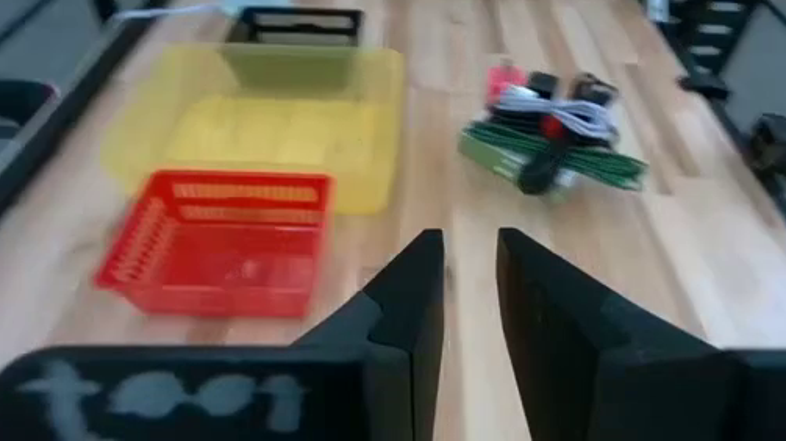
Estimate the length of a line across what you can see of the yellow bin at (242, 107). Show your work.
Actual span ≈ 26.5 cm
Opposite edges: (122, 110), (399, 134)
Span in the image = √((399 - 122)² + (134 - 110)²) = 278 px
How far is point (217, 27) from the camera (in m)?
0.684
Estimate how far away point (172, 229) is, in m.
0.431
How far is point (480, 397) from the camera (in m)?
0.354
